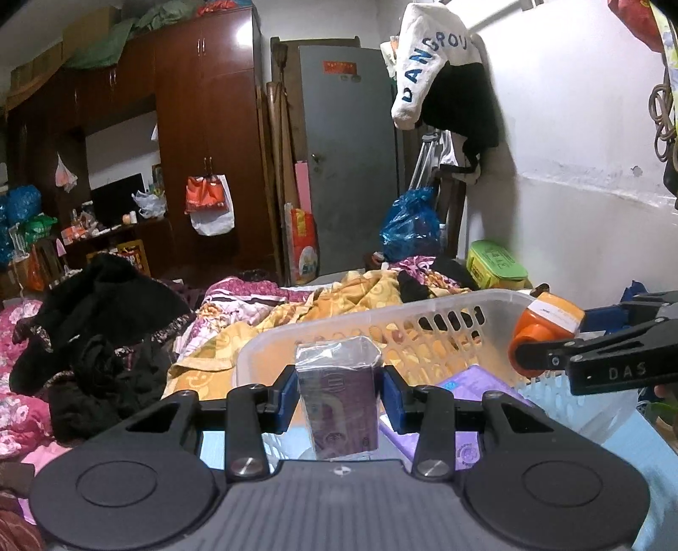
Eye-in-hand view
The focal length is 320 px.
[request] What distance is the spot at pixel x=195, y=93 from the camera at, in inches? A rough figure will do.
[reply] Approx. 66 inches.
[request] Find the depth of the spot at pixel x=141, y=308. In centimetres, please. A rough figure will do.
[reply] Approx. 98 centimetres.
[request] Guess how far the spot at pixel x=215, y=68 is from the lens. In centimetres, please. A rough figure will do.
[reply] Approx. 161 centimetres.
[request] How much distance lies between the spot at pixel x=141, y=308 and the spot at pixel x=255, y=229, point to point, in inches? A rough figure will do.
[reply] Approx. 52 inches.
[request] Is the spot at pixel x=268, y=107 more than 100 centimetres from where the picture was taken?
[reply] Yes.
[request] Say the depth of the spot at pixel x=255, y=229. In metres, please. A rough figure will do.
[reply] Approx. 2.17 metres.
